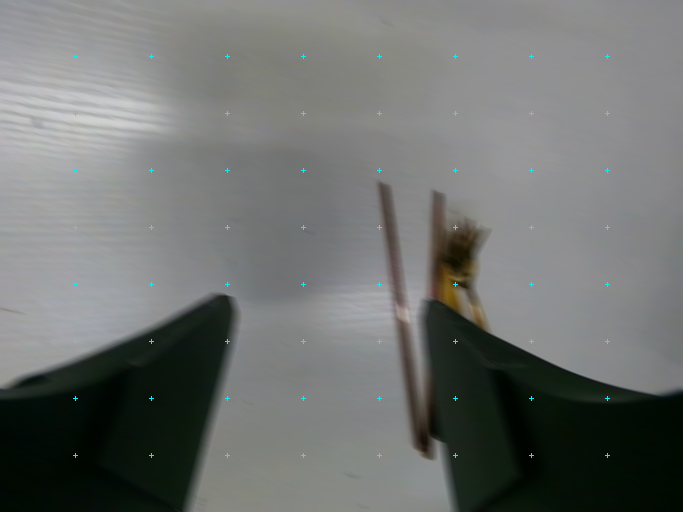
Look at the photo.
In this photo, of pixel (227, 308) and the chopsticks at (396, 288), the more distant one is the chopsticks at (396, 288).
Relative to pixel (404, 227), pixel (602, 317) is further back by 9.7 centimetres.
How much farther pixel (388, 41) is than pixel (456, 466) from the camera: 12.8 centimetres.
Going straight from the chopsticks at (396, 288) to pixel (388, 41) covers 15.5 centimetres.
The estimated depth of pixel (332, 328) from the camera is 28.6 centimetres.
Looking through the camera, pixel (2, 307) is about 21.7 centimetres away.
